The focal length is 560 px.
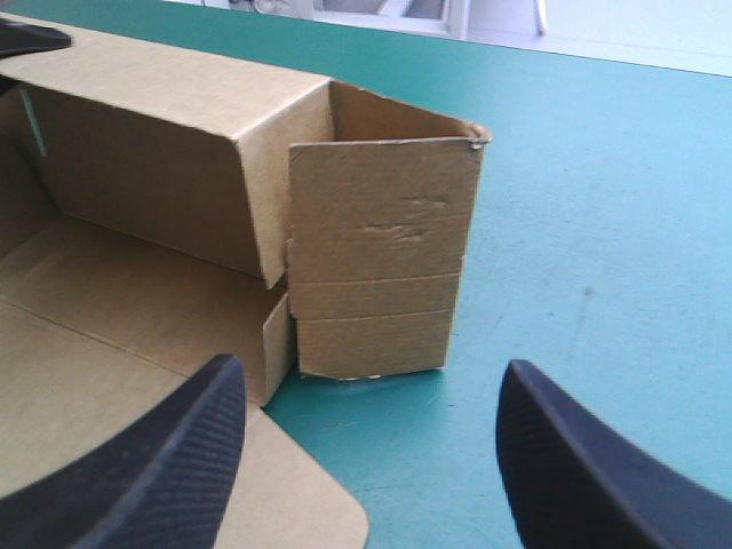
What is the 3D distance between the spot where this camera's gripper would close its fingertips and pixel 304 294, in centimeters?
21.1

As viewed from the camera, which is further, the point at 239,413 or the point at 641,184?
the point at 641,184

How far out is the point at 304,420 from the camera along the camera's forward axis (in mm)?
375

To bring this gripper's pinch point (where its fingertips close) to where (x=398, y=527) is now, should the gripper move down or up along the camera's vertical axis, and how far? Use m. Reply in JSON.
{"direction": "down", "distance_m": 0.130}

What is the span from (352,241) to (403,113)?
0.263 ft

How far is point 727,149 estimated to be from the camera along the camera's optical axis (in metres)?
0.545

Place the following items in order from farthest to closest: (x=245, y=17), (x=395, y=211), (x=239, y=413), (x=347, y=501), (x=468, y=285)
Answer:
1. (x=245, y=17)
2. (x=468, y=285)
3. (x=347, y=501)
4. (x=395, y=211)
5. (x=239, y=413)

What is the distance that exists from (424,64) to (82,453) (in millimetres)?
532

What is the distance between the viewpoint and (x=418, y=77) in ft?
2.154

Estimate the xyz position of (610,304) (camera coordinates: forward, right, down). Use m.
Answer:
(0.432, 0.186, 0.043)

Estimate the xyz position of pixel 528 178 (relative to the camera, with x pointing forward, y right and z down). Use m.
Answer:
(0.530, 0.154, -0.065)

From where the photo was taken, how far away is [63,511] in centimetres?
6.5

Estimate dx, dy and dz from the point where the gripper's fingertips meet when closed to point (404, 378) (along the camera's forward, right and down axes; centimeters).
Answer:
(27.2, 2.6, 5.9)

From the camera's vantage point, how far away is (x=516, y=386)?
4.21 inches

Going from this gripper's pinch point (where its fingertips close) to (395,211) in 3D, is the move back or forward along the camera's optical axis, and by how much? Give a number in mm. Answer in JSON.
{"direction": "forward", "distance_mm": 172}

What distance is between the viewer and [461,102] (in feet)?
2.031

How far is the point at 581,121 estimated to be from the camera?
58.4cm

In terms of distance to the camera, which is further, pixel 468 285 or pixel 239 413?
pixel 468 285

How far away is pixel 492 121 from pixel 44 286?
44.4 cm

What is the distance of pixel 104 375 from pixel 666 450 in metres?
0.375

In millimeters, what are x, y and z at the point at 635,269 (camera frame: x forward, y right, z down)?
(454, 216, 17)

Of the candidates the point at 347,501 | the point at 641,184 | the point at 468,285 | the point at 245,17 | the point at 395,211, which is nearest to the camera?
the point at 395,211

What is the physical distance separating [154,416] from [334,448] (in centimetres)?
28.8

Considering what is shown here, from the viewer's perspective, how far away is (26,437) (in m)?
0.370

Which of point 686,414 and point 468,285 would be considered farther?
point 468,285

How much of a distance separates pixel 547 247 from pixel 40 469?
0.398 metres

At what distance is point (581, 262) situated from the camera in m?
0.460
